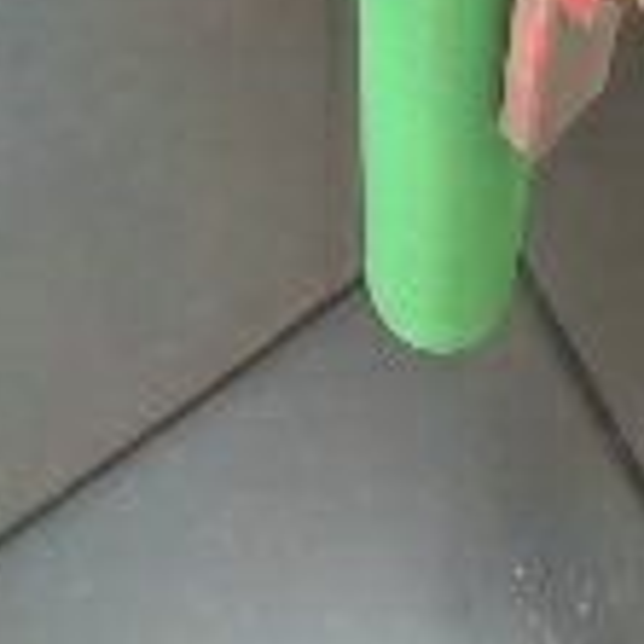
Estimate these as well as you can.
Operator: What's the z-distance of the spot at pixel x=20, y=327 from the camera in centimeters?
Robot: 36.0 cm.
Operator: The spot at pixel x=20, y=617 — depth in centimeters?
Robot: 37.1 cm.
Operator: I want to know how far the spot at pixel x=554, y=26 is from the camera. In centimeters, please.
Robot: 12.1 cm.
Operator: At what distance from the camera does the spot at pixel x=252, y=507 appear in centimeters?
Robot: 36.8 cm.
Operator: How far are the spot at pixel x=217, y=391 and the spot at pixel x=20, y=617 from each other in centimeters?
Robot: 9.8 cm.
